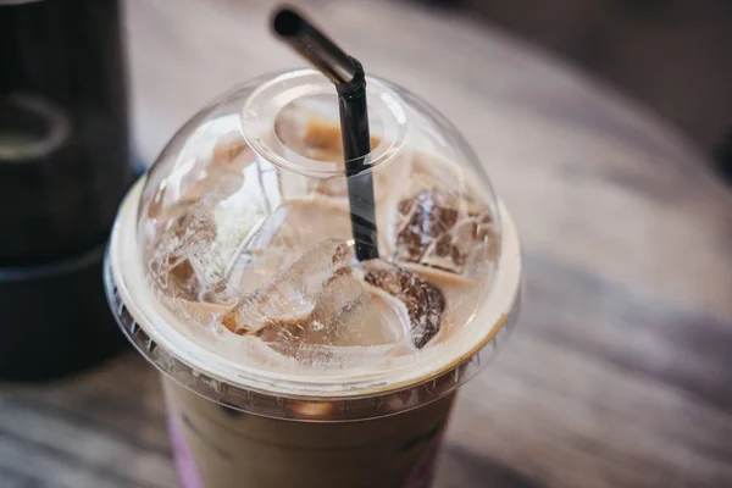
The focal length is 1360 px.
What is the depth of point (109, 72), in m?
0.43
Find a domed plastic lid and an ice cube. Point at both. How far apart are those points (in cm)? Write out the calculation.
Domed plastic lid: at (295, 245), depth ≈ 33.6 cm
Ice cube: at (315, 308), depth ≈ 32.7 cm
Difference across the image ≈ 1.6 cm
Depth difference = 33.6 − 32.7 = 0.9 cm
Total distance = √(difference across the image² + depth difference²) = √(1.6² + 0.9²) = 1.8 cm
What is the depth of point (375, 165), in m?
0.33
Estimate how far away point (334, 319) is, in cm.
32.6
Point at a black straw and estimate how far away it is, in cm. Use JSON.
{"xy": [348, 120], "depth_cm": 32.1}
